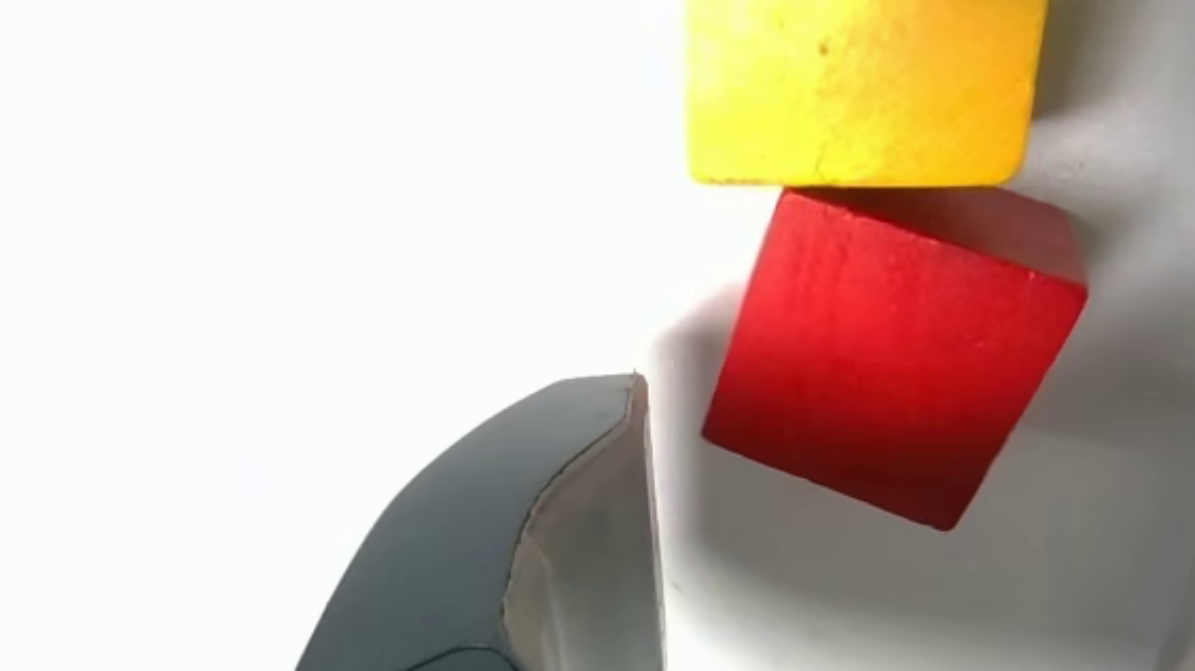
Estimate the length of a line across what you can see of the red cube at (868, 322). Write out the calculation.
True size ≈ 4.0 cm
Edges: (750, 281), (1038, 383)
Apparent size = √((1038 - 750)² + (383 - 281)²) = 306 px
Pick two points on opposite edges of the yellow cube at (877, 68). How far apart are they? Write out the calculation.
True size ≈ 3.9 cm
Edges: (689, 68), (1035, 68)
Apparent size = 1035 - 689 = 346 px
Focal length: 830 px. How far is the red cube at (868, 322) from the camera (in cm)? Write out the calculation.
Depth = focal length · true size / apparent size = 830 · 4.0 / 306 = 10.8 cm
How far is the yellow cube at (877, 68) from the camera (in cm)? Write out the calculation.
Depth = focal length · true size / apparent size = 830 · 3.9 / 346 = 9.4 cm
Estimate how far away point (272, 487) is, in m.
0.228
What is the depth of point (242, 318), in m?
0.200
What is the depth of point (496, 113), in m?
0.153
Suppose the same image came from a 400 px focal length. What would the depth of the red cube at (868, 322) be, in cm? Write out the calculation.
Depth = focal length · true size / apparent size = 400 · 4.0 / 306 = 5.2 cm
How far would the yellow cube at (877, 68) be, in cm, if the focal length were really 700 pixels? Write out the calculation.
Depth = focal length · true size / apparent size = 700 · 3.9 / 346 = 7.9 cm
